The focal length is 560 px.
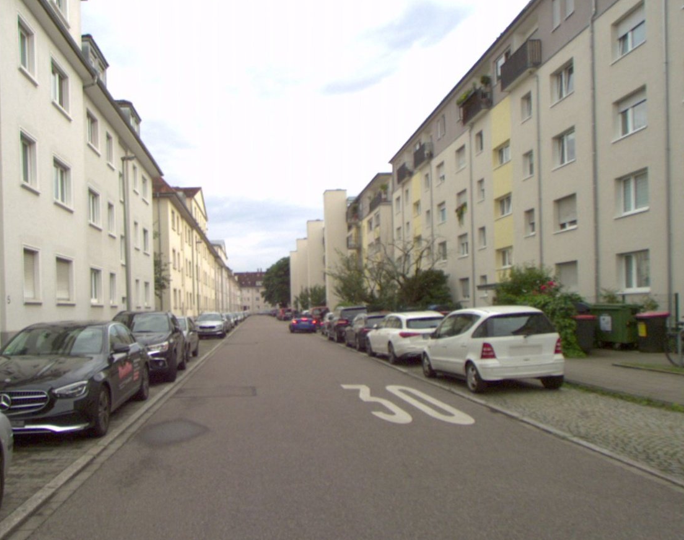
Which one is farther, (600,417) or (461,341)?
(461,341)

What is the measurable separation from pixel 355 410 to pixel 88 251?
48.8ft

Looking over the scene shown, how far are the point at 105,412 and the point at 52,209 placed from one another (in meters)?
11.5

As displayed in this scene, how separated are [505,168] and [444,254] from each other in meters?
11.5

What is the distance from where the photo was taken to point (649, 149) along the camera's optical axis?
67.7 feet

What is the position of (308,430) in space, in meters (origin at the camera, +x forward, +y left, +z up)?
(7.62, 0.52, -2.22)

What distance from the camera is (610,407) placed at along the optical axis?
9840 millimetres

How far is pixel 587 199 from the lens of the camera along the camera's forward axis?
24.1m

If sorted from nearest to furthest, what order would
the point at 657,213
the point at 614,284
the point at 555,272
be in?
the point at 657,213, the point at 614,284, the point at 555,272

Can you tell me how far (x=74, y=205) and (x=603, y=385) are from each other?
1607 cm

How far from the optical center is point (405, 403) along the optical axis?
10.2 meters

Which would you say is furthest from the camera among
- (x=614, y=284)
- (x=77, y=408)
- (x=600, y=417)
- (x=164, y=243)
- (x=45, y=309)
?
(x=164, y=243)

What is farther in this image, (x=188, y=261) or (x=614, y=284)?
(x=188, y=261)

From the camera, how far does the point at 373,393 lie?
11.3m

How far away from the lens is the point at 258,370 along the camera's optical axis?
15315mm

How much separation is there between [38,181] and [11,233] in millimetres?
2522

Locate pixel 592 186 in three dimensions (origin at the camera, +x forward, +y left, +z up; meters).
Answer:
(23.76, -9.29, 3.08)

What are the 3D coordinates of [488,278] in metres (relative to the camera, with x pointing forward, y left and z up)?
(33.36, -7.84, -0.61)

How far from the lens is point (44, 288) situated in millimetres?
15130

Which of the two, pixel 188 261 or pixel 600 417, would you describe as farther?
pixel 188 261

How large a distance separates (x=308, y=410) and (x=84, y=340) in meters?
3.75

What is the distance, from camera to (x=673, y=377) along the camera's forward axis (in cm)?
1188

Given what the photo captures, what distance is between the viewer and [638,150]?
69.5ft
